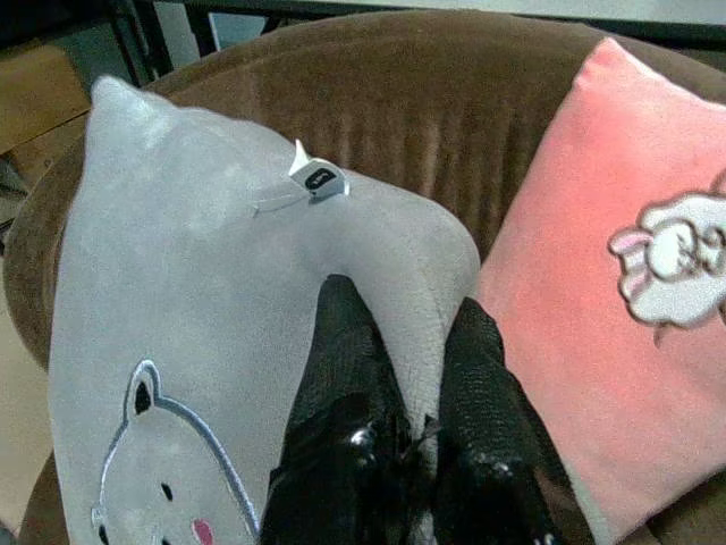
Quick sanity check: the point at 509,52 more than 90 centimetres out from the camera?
no
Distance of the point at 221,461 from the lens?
About 12.1 centimetres from the camera.
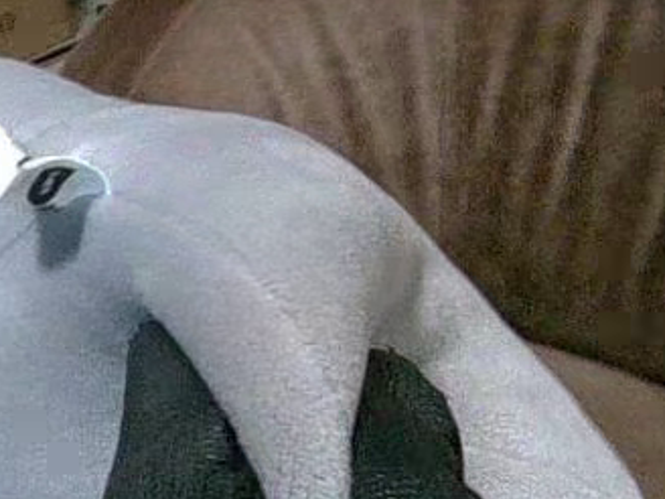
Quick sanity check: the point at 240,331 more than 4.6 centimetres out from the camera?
yes
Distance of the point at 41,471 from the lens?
About 10.4 centimetres from the camera.
